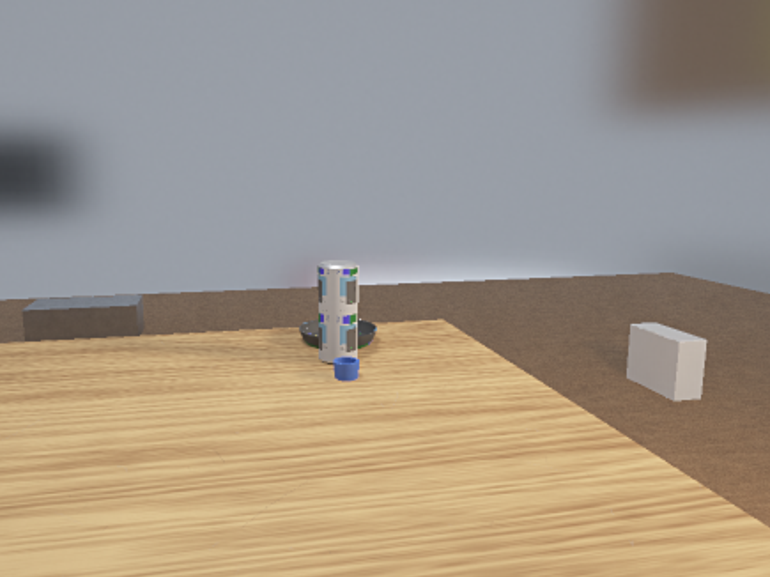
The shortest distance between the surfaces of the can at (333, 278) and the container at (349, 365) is 26 mm.
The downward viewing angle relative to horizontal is 11 degrees.
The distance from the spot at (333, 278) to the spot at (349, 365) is 114 mm.
